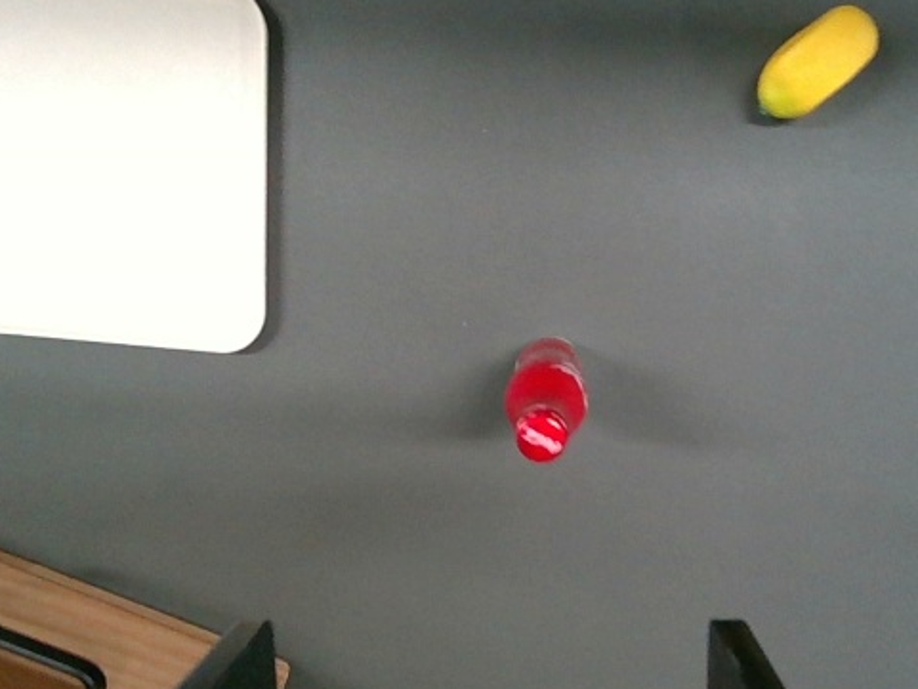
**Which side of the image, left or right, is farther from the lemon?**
left

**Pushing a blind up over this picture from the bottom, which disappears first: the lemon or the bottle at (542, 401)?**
the bottle

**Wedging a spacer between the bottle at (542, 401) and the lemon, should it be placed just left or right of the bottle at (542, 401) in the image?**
right

